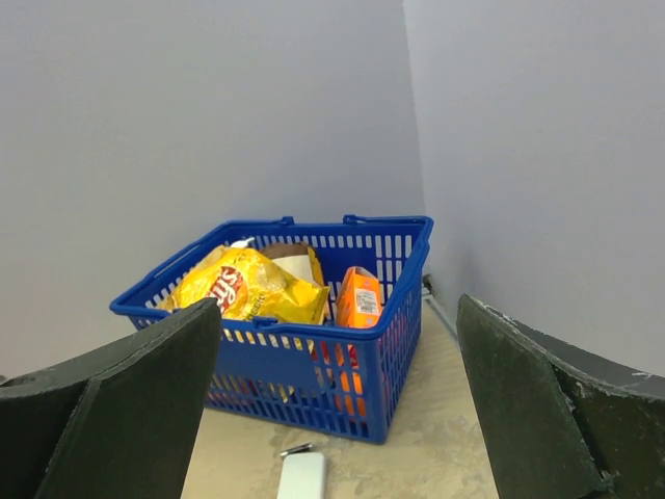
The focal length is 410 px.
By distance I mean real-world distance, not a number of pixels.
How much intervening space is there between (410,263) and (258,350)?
8.43 inches

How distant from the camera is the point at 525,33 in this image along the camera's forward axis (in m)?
0.381

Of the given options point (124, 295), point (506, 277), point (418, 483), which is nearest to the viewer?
point (418, 483)

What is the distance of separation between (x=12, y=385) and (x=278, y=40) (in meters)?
0.699

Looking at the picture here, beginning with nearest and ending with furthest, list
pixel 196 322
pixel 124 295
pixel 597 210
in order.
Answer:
pixel 196 322 → pixel 597 210 → pixel 124 295

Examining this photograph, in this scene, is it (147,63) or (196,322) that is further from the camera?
(147,63)

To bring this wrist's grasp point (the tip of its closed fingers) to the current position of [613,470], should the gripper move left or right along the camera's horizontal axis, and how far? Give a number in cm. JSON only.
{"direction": "right", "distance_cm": 4.6}

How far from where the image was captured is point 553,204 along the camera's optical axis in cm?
40.1

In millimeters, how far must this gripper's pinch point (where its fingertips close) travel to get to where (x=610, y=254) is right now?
297

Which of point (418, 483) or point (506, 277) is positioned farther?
point (506, 277)

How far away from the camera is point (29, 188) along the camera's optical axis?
679mm

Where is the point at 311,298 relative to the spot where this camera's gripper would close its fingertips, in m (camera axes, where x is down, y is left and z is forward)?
(0.042, 0.040, 0.418)

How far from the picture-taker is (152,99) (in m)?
0.661

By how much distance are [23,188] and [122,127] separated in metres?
0.198

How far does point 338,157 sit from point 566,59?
458mm

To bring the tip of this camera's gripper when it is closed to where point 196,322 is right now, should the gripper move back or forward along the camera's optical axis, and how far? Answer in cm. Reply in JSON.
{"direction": "back", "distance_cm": 2.5}

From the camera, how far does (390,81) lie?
715 millimetres

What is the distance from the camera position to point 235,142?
711 millimetres

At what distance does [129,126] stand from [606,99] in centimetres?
66.7

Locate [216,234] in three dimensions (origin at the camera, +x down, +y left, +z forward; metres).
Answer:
(-0.038, 0.223, 0.733)

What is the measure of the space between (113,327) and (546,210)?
78.4 centimetres

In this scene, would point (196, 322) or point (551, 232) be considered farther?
point (551, 232)

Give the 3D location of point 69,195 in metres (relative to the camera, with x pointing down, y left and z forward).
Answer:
(-0.103, 0.466, 0.694)

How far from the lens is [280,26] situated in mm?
652

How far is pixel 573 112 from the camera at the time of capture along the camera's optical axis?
13.53 inches

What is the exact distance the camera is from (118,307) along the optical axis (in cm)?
53.4

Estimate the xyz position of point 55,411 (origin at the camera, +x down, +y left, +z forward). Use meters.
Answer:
(0.025, 0.045, 0.064)
